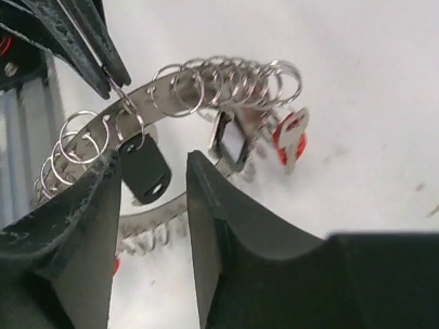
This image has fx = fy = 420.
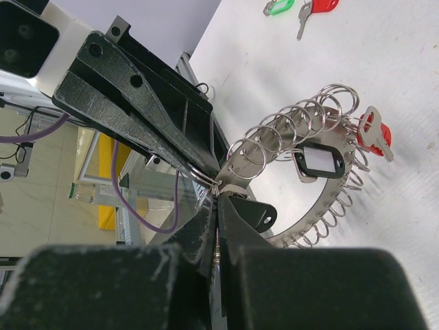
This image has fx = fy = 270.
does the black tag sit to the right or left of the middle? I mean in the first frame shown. left
